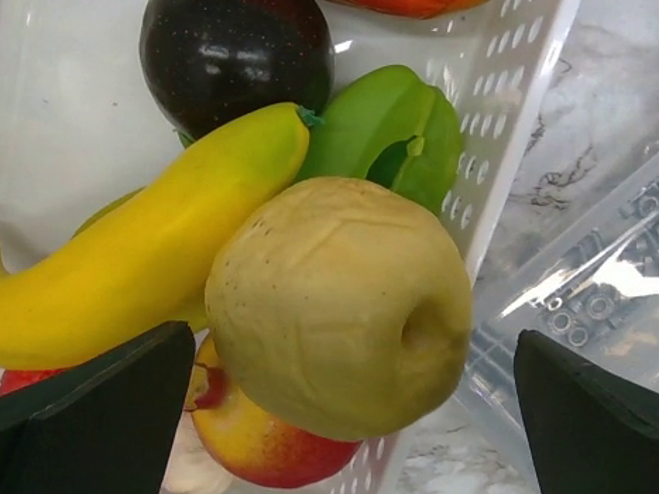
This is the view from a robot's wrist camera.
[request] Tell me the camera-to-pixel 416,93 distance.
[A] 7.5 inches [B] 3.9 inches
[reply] [A] 7.5 inches
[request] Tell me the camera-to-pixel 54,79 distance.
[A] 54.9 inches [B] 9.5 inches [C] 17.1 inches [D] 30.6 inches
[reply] [B] 9.5 inches
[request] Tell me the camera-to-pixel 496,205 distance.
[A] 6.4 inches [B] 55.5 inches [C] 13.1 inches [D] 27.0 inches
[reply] [A] 6.4 inches
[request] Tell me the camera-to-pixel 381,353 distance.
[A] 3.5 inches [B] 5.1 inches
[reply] [B] 5.1 inches
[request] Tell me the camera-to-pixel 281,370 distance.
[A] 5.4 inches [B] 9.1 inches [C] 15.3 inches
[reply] [A] 5.4 inches
